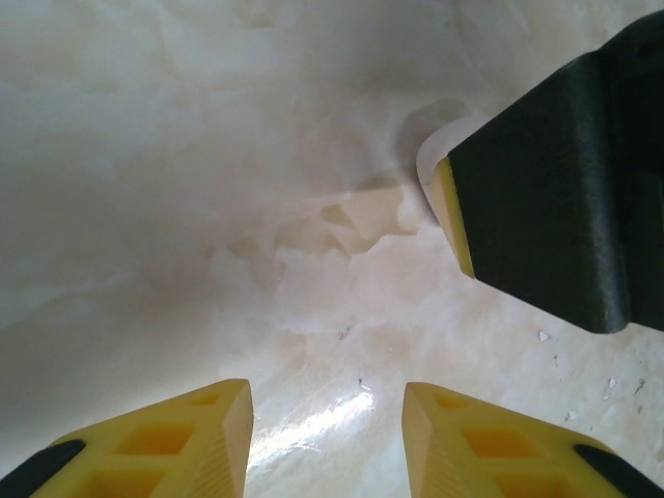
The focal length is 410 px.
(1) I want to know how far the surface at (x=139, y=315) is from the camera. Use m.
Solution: about 0.116 meters
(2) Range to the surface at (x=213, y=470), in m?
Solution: about 0.064 meters
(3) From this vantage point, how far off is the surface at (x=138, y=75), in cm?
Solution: about 11.6 centimeters
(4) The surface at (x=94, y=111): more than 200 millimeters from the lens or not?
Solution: no
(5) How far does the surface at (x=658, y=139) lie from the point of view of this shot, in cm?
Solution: about 7.7 centimeters
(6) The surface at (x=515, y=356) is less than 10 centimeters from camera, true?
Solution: no
